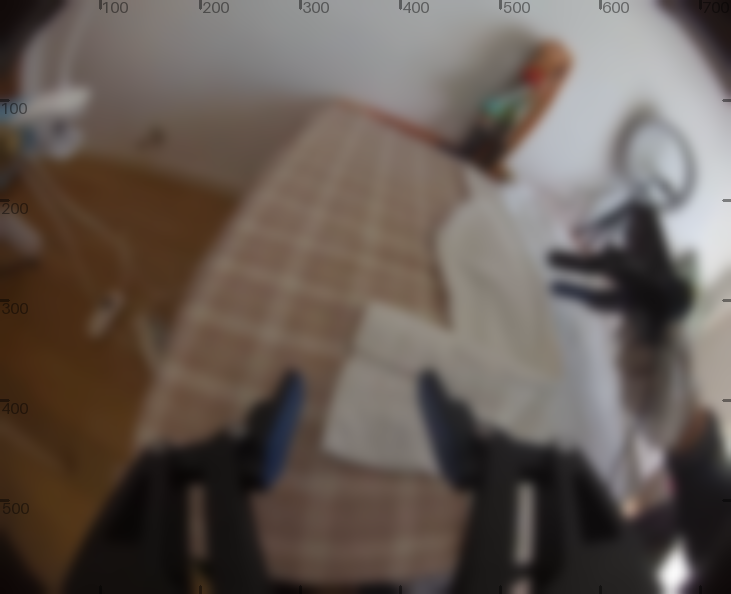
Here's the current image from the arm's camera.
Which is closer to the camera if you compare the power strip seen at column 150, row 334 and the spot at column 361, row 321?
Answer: spot at column 361, row 321
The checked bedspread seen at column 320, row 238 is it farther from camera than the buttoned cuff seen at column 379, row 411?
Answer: Yes
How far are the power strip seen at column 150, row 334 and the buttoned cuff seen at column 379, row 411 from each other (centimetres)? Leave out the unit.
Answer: 47.7
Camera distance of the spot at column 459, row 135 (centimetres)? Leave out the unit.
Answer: 49.1
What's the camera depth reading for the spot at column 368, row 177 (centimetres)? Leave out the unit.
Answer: 29.0
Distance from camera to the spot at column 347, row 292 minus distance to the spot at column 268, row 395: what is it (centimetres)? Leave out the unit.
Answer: 5.5
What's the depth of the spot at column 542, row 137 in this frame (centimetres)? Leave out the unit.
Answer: 43.7
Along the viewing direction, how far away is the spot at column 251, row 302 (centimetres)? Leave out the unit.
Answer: 16.6
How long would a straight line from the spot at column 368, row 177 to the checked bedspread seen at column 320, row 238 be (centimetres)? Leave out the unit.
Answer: 12.2
